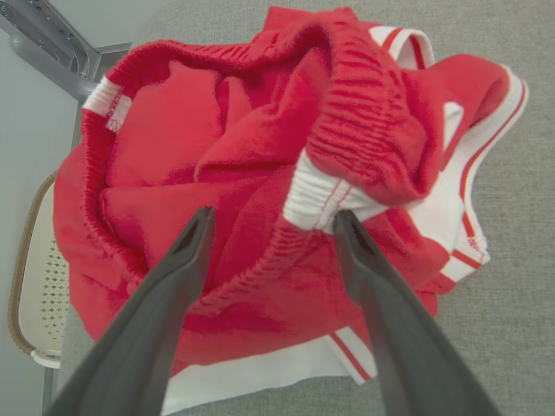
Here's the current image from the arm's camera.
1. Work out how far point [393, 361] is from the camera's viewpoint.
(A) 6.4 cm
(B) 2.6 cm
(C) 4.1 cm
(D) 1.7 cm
A
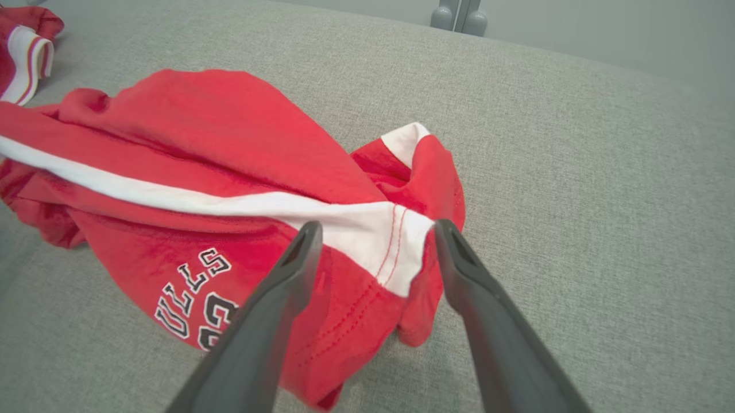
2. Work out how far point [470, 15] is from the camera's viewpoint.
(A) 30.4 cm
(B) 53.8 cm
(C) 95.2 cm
B
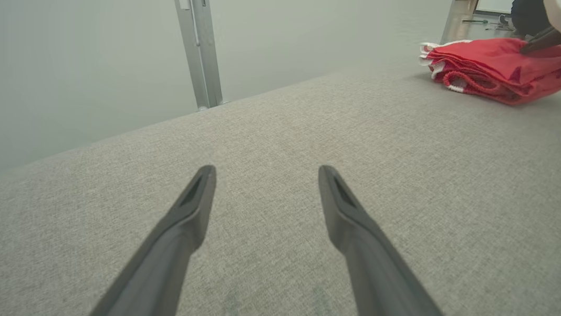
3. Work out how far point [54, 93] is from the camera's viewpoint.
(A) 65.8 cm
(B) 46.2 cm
B
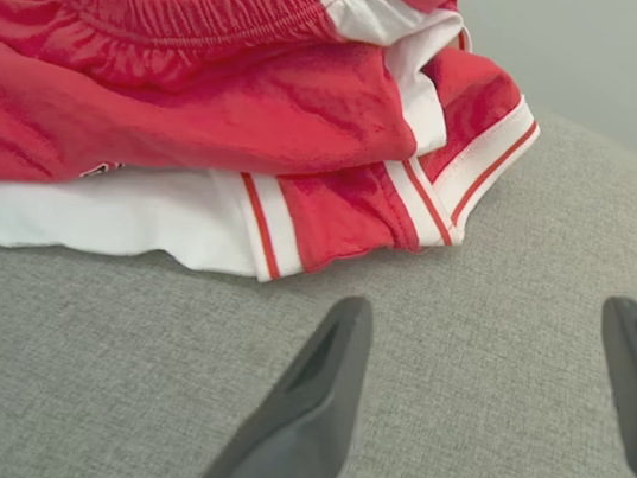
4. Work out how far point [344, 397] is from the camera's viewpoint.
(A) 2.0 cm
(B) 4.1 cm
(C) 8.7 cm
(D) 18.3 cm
C
